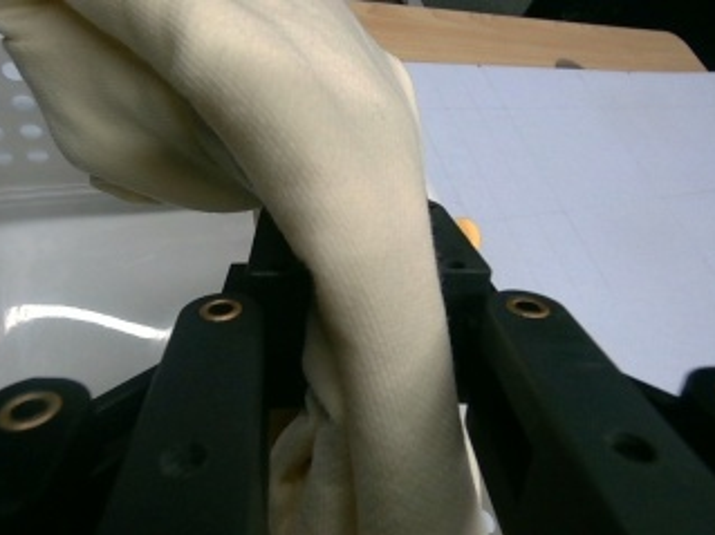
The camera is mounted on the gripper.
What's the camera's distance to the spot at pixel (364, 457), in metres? 0.079 m.
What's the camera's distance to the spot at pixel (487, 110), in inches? Somewhere near 15.5 in.
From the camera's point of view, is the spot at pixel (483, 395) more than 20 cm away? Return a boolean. False
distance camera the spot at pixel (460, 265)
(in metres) Around 0.095 m.
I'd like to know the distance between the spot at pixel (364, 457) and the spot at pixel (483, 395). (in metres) Estimated: 0.023 m.
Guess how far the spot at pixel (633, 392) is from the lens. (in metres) The camera is 0.064 m from the spot at pixel (633, 392).
